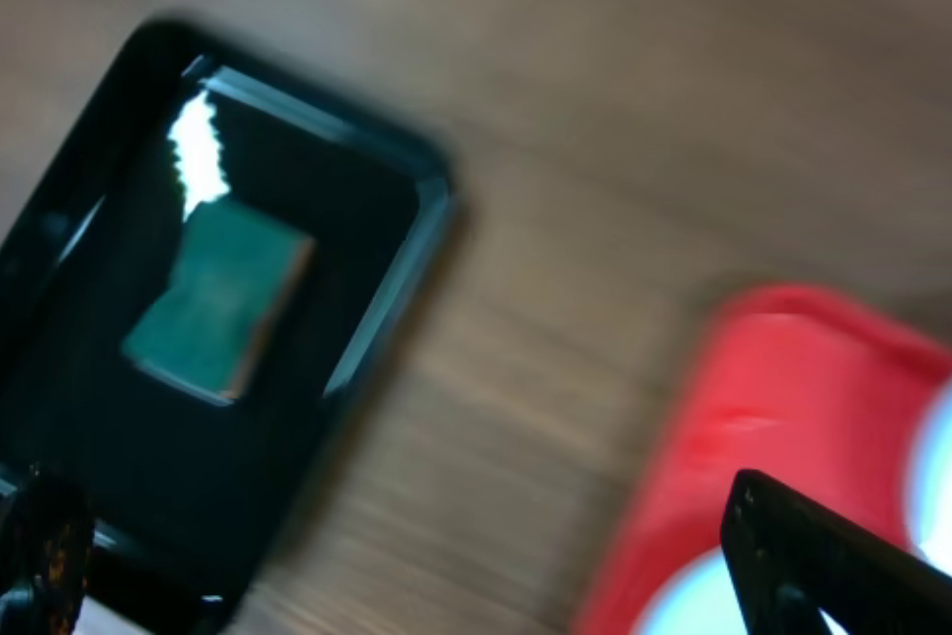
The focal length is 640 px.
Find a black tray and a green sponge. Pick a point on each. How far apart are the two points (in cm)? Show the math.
Black tray: at (73, 348), depth ≈ 34.5 cm
Green sponge: at (225, 300), depth ≈ 32.1 cm
Gap across the image ≈ 9.3 cm
Depth gap = 34.5 - 32.1 = 2.4 cm
Distance = sqrt(gap across the image^2 + depth gap^2) = sqrt(9.3^2 + 2.4^2) = 9.6 cm
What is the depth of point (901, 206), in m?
0.36
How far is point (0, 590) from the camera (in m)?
0.08
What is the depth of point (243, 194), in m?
0.36
